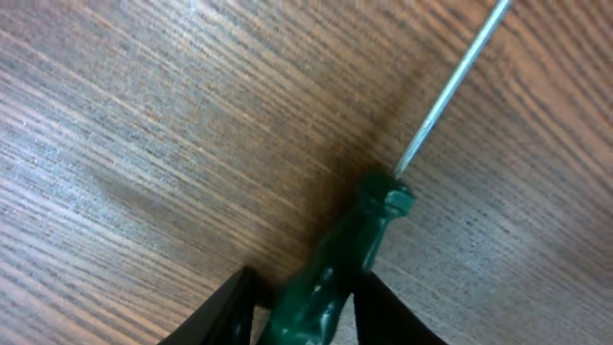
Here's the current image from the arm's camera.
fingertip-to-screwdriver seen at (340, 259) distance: 1.8 centimeters
